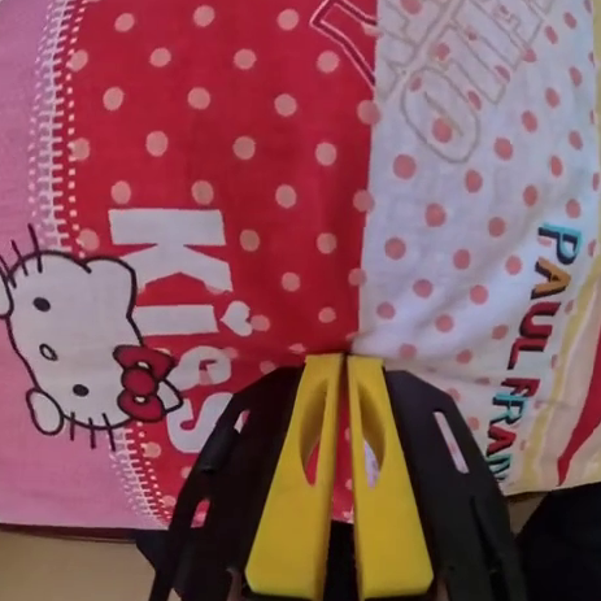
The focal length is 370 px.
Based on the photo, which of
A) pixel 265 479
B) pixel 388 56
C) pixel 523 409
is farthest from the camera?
pixel 523 409

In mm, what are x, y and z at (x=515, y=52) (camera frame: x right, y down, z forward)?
(83, -107, 118)

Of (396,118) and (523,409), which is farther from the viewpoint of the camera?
(523,409)

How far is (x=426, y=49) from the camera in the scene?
115mm

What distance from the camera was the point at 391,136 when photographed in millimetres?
122

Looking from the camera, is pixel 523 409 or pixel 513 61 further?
pixel 523 409

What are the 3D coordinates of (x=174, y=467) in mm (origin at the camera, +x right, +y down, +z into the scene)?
(-59, 73, 151)

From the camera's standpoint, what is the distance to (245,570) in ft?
0.18

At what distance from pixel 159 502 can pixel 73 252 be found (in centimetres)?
12.3

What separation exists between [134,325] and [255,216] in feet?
0.19

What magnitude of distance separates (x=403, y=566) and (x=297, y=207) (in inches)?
4.30

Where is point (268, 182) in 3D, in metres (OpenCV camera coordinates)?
(-0.011, -0.040, 0.122)

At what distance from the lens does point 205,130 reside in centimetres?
11.5

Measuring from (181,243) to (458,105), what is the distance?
0.11 metres

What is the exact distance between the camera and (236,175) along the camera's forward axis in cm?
12.0

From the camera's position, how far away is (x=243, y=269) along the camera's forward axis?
12.8cm

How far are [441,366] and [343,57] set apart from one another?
0.421 ft

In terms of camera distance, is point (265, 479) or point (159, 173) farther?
point (159, 173)

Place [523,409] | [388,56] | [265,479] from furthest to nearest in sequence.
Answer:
[523,409] → [388,56] → [265,479]

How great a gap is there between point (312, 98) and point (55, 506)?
0.22 meters

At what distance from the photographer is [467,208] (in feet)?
0.43

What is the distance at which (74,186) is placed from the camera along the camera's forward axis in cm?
11.3

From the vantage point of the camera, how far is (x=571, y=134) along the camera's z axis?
127 mm
